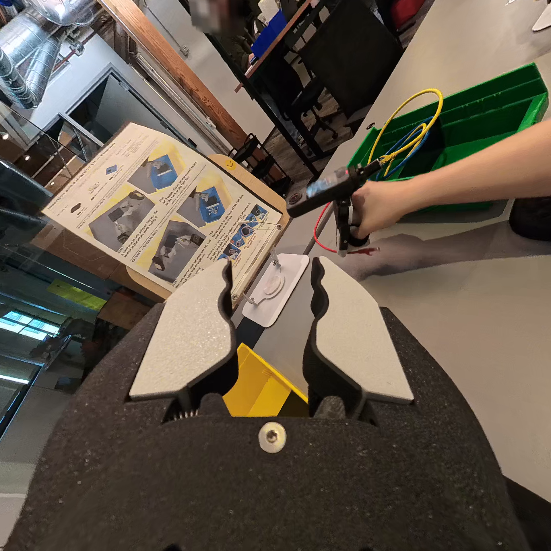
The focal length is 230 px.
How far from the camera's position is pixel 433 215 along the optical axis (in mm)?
442

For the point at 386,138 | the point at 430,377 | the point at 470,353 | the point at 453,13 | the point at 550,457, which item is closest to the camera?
the point at 430,377

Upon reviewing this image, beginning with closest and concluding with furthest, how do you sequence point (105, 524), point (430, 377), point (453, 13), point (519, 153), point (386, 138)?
point (105, 524) < point (430, 377) < point (519, 153) < point (386, 138) < point (453, 13)

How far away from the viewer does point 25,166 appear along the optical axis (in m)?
3.858

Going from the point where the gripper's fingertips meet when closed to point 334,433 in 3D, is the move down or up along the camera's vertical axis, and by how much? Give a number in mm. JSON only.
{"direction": "down", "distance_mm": 43}

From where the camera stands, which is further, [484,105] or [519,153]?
[484,105]

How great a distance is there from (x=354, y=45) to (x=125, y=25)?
7.832ft

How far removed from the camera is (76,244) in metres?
2.463

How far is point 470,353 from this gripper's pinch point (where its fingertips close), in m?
0.312

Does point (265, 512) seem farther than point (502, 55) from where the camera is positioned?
No

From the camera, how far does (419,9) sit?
3.233 metres

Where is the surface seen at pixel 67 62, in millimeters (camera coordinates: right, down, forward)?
(-2589, -2657, 2882)

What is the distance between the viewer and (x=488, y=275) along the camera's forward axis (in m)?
0.330

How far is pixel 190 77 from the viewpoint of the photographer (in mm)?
2518

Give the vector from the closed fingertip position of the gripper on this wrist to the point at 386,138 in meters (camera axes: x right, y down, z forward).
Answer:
(0.279, -0.334, 0.434)

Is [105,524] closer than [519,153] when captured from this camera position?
Yes

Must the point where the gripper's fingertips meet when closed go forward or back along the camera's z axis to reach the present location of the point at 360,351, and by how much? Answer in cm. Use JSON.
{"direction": "back", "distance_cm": 7.1}

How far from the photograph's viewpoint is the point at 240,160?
2550 millimetres

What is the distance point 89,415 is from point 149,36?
3.461 metres

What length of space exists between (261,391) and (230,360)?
1.531 feet

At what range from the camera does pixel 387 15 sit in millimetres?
3029

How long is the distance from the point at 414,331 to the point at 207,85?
5.715m

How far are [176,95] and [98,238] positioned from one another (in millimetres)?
4757

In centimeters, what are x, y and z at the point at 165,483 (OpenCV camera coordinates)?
(-2.0, 3.8, 4.3)

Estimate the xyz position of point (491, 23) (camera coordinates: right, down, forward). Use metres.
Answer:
(0.666, -0.777, 0.713)

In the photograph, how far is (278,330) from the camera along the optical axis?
553mm

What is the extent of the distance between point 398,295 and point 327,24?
1558mm
